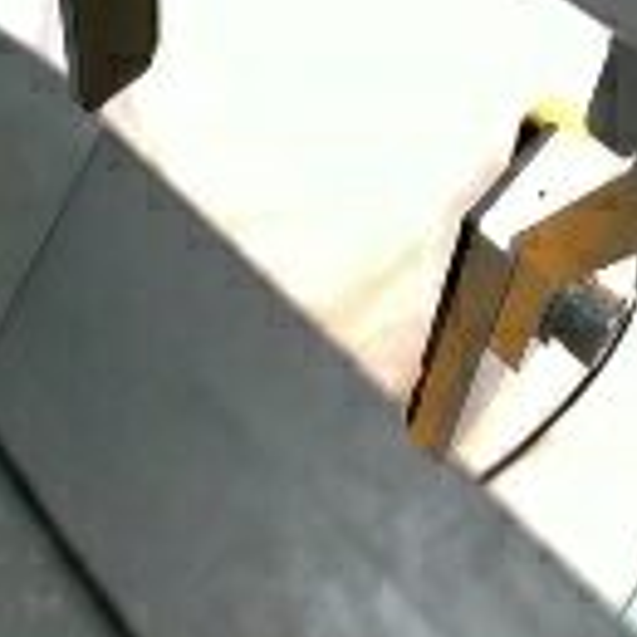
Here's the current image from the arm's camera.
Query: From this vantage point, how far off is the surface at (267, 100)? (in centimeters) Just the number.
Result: 65.6
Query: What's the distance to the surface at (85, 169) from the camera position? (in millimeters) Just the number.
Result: 592
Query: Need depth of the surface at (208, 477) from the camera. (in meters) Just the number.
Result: 0.454
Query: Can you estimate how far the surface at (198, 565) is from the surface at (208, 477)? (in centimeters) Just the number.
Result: 4.5
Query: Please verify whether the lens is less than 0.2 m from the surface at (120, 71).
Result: Yep
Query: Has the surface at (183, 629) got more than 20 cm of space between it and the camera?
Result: Yep
